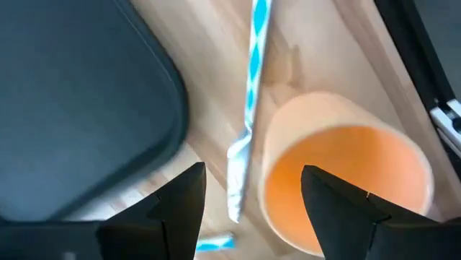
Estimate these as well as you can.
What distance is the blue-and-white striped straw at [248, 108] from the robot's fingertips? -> about 0.100 m
